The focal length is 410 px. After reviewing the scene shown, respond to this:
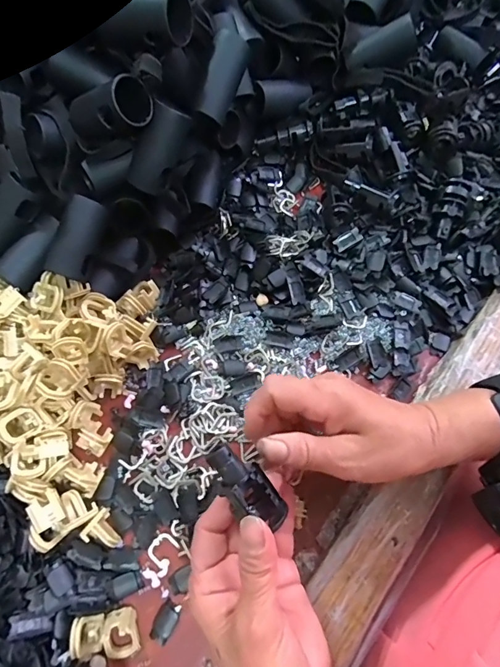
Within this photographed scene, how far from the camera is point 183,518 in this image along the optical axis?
285 mm

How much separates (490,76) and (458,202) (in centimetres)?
20.6

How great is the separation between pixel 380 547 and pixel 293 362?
0.14m

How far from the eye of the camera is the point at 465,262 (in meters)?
0.35

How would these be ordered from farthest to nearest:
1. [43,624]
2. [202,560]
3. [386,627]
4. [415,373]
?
[415,373] > [386,627] > [43,624] > [202,560]

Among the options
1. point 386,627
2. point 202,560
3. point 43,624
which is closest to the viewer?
point 202,560

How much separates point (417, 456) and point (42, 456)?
0.801ft

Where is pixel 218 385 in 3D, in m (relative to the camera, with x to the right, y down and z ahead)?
(-0.025, 0.042, 0.325)

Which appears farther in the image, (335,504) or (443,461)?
(335,504)

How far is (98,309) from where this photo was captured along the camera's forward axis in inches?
12.57

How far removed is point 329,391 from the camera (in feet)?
0.77

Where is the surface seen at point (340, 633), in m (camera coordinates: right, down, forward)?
(0.057, 0.189, 0.256)

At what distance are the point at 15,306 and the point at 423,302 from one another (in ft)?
1.07

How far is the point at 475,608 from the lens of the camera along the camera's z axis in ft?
0.81

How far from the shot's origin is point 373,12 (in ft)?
1.23

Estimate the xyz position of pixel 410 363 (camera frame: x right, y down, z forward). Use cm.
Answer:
(13.2, 2.5, 33.3)

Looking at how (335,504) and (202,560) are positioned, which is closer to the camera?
(202,560)

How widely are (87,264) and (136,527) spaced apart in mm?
199

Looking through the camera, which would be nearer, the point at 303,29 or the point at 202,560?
the point at 202,560

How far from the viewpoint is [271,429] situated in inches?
10.02

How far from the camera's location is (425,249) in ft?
1.16

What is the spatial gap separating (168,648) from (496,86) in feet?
1.94

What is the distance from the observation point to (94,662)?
0.26 meters
